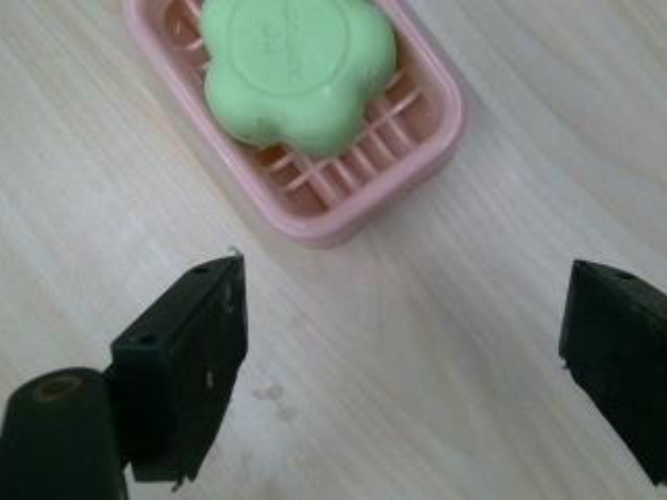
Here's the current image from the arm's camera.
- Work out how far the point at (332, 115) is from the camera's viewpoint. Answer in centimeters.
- 14.1 cm
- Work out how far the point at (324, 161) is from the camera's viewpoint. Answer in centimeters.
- 17.5 cm
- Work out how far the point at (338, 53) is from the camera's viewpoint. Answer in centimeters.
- 14.0 cm
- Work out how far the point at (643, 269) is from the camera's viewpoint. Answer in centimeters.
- 17.8 cm
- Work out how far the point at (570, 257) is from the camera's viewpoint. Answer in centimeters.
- 18.1 cm
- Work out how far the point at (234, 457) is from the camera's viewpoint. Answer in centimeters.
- 19.2 cm
